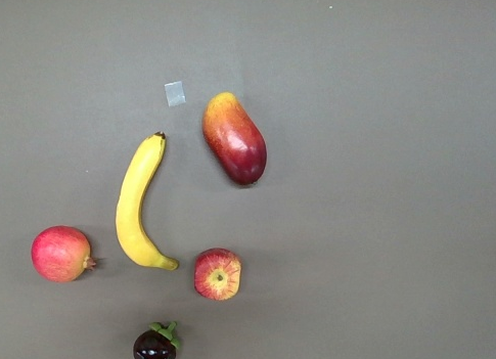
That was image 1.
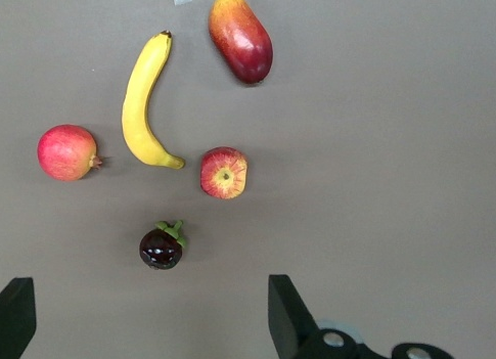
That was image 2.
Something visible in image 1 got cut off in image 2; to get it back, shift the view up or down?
Up

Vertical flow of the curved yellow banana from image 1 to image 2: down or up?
Up

